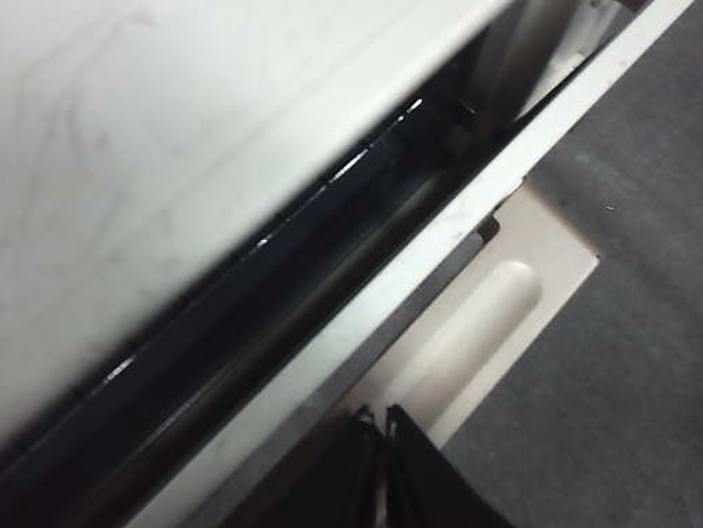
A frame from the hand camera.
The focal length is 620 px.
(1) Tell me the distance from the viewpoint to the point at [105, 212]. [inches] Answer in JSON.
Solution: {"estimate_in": 4.7}
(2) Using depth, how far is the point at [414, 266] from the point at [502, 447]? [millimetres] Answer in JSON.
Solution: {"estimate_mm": 213}
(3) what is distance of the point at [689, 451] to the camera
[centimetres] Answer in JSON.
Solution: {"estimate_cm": 31.0}
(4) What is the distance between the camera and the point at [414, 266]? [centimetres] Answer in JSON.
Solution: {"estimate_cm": 12.4}
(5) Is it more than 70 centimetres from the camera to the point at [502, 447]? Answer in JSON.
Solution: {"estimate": false}
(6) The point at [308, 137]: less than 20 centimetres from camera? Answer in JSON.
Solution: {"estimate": true}
